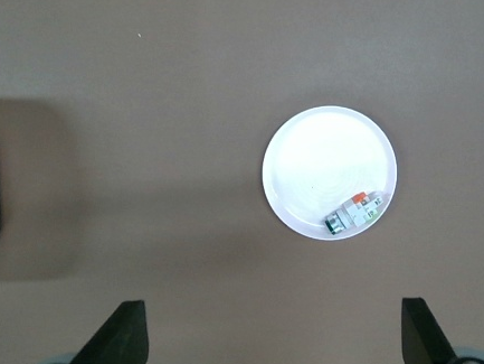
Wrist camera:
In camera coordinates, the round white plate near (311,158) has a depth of 60.8 centimeters.
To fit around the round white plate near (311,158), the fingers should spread 18.5 centimeters.
